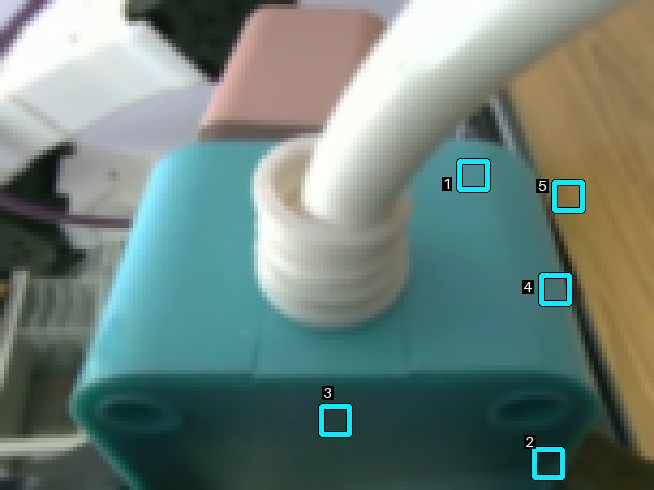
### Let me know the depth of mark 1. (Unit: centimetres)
7.1 centimetres

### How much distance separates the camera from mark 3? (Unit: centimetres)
6.0 centimetres

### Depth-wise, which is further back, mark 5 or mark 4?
mark 5

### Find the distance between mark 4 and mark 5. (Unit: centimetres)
38.6 centimetres

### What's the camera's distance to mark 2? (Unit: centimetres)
6.6 centimetres

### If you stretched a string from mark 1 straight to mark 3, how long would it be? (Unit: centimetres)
3.1 centimetres

